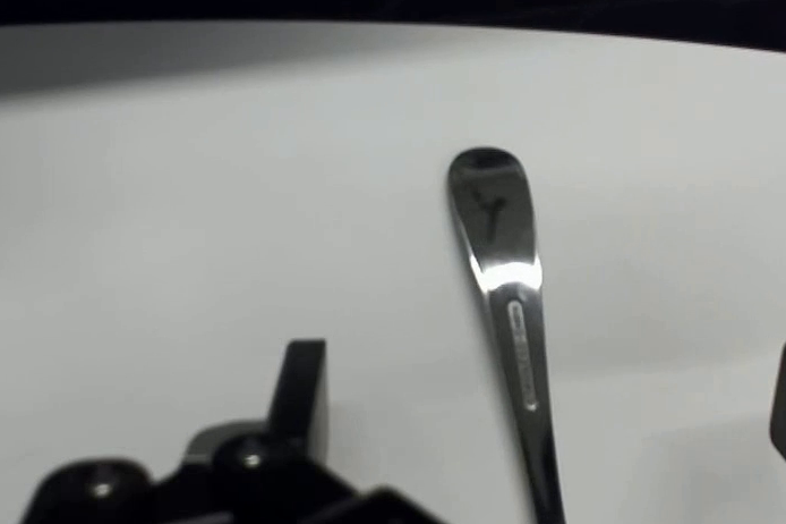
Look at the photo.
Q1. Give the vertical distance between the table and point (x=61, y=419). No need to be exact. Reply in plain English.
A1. It's 0 mm up.

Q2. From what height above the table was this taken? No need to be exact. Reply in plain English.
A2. It's 184 mm up.

